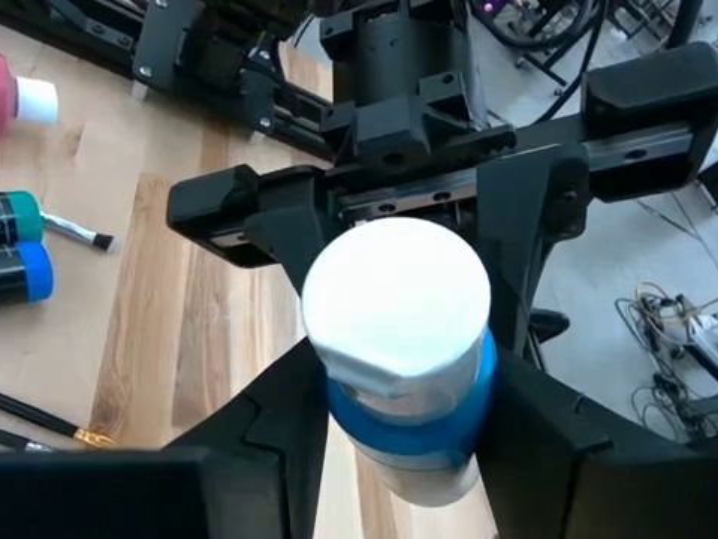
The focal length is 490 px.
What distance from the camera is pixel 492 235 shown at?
0.136 meters

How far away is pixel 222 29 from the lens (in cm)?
38.9

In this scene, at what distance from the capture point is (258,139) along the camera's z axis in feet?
1.518

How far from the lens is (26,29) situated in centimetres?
36.3

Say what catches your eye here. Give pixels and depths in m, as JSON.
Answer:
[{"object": "blue-and-white bottle", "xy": [403, 367], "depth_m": 0.064}]

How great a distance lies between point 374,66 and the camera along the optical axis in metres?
0.169

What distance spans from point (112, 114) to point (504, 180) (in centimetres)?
34.9

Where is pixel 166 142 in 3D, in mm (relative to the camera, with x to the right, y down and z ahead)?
(-158, -104, 394)

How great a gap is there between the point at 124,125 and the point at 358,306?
1.244ft

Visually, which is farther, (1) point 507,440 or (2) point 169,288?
(2) point 169,288

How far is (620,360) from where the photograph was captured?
8.573 feet

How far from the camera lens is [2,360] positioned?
0.820 feet

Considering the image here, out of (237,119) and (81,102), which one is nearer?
(81,102)

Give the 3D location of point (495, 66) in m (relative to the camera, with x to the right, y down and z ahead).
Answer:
(1.092, -1.619, 3.888)

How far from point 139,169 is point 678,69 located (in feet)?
1.131

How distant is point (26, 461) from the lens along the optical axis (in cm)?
3.4

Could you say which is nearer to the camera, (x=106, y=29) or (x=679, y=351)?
(x=106, y=29)
